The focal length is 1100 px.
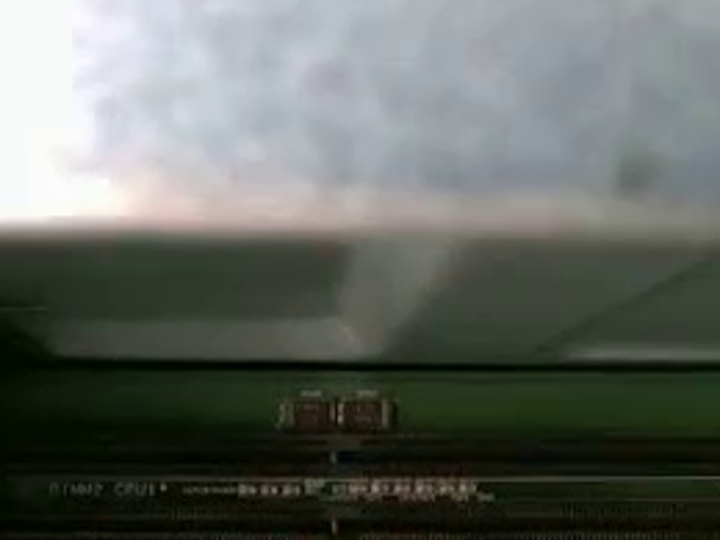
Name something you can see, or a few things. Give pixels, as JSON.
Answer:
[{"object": "case wall", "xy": [605, 95]}]

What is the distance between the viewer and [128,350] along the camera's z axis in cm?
17.0

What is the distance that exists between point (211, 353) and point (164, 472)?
2.0 cm

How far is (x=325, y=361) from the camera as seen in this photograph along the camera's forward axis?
17.1 cm

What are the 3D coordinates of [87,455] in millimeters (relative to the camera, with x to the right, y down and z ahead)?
(-42, 29, 169)

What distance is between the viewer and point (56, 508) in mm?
168

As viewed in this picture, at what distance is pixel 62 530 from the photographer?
167mm

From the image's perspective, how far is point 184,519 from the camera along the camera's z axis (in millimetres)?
168

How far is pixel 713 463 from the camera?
171mm

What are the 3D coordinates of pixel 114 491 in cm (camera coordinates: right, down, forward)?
(-3.8, 3.4, 16.9)

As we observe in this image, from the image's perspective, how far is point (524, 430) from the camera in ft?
0.567

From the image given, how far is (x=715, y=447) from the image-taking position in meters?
0.171
